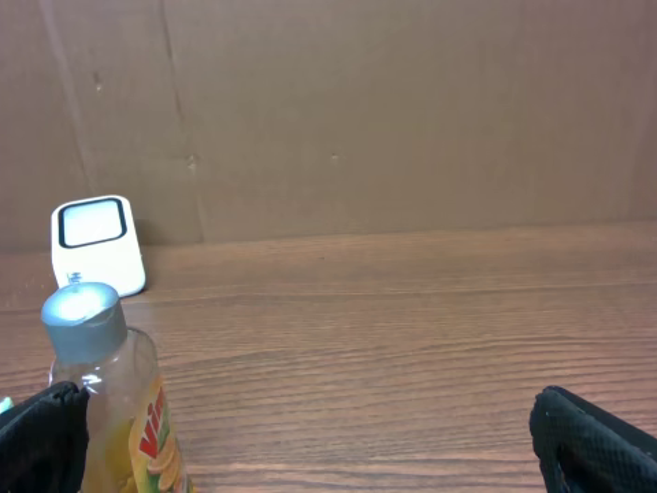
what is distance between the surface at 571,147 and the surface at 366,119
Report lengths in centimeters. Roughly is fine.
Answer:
Best guess: 28 cm.
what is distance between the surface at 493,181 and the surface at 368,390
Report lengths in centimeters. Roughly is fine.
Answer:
Best guess: 38 cm.
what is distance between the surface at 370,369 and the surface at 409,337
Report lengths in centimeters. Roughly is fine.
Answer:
Best guess: 6 cm.
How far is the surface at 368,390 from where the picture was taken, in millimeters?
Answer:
Estimated at 356 mm.
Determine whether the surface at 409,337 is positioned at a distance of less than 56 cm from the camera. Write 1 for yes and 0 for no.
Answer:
1
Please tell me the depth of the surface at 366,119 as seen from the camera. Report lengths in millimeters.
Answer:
Around 569 mm.
